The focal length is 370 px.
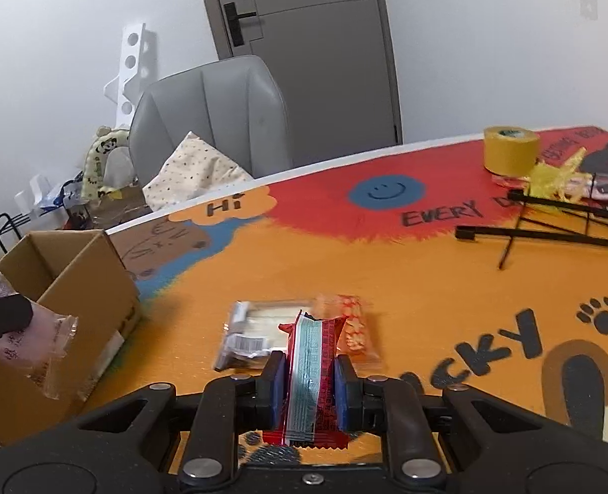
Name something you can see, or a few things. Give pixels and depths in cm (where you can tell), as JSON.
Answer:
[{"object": "box", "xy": [68, 292], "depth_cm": 25.2}, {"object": "clear-wrapped white snack", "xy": [253, 332]}, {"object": "black wire rack", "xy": [543, 235]}, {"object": "yellow tape roll", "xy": [512, 150], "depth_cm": 40.8}, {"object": "small orange packet", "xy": [352, 327]}]

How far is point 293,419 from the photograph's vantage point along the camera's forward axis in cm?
11.4

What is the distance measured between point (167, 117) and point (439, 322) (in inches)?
38.32

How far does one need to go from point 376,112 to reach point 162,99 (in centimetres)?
128.5

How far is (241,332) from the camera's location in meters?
0.266

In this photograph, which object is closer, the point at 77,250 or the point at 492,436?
the point at 492,436

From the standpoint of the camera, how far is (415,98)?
166.2 cm

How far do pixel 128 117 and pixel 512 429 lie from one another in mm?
1907

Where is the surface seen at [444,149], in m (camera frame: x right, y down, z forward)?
(0.212, -0.151, 0.528)

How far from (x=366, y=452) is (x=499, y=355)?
0.120 meters

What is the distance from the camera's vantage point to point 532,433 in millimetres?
58

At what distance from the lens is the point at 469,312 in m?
0.270

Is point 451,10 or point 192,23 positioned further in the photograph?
point 192,23

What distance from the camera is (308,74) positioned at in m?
1.772

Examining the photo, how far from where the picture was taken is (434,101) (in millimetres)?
1456

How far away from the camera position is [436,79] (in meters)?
1.373

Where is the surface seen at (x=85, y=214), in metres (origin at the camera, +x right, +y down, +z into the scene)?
(-1.273, -0.210, 1.905)

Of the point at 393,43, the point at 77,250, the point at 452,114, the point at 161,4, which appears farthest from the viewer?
the point at 393,43
